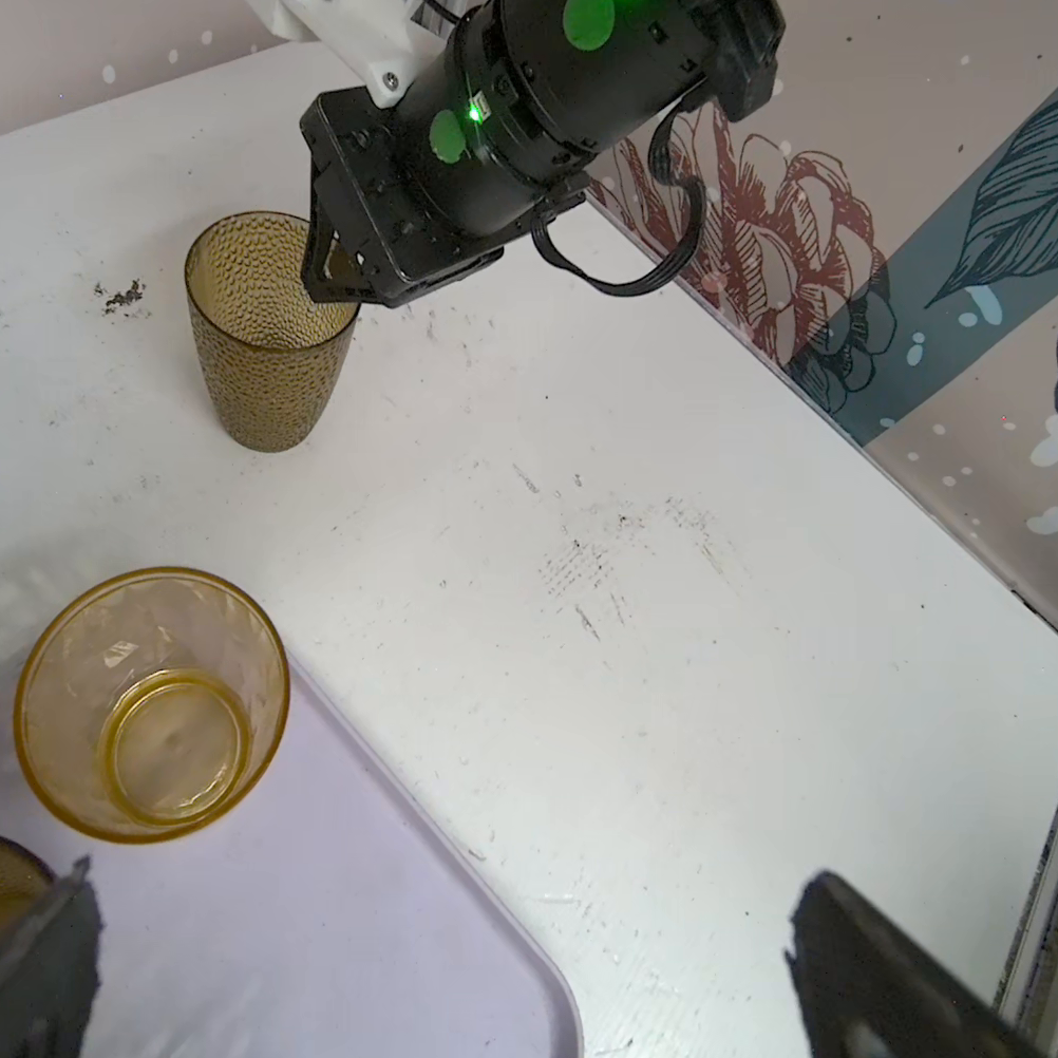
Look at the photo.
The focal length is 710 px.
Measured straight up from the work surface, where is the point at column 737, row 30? Roughly 256 millimetres
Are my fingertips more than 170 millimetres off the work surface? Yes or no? Yes
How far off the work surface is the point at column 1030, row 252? Roughly 130 millimetres
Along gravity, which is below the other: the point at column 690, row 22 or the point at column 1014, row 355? The point at column 1014, row 355
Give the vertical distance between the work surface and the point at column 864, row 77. Roughly 146 millimetres
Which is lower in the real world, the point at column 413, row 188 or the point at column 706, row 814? The point at column 706, row 814
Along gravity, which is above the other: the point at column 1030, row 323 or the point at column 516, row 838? The point at column 1030, row 323
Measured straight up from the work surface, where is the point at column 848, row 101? Roughly 131 millimetres
